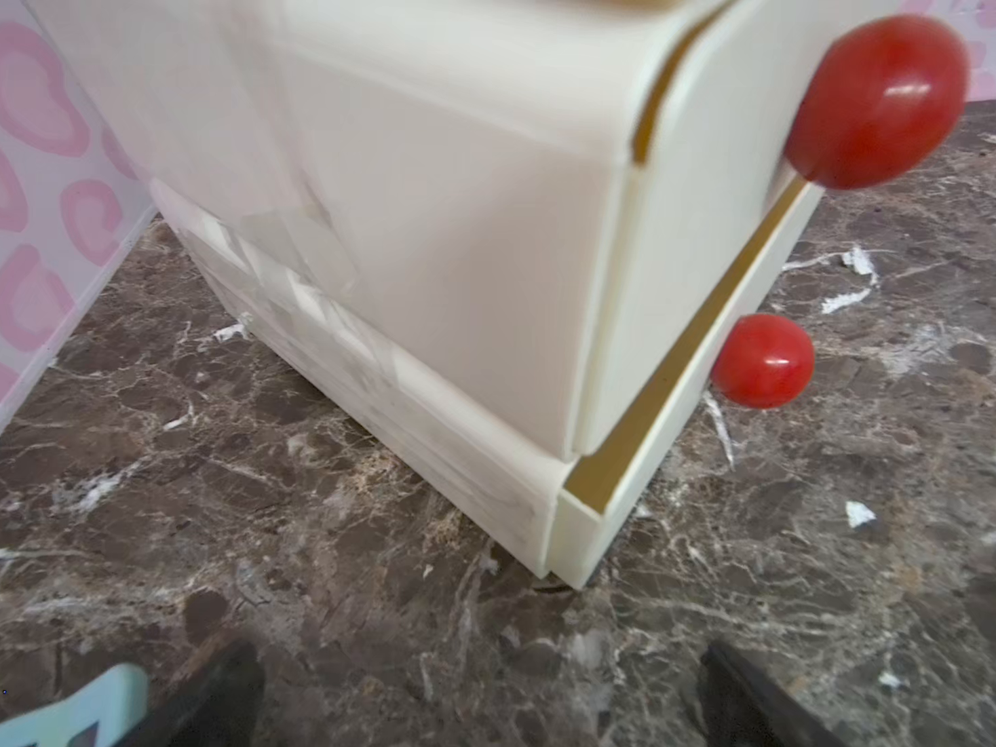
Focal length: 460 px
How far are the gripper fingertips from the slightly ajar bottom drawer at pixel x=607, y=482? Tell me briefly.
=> Close to 4.5 cm.
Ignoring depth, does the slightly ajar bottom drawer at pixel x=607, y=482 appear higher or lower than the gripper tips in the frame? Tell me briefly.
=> In the frame, the slightly ajar bottom drawer at pixel x=607, y=482 appears higher than the gripper tips.
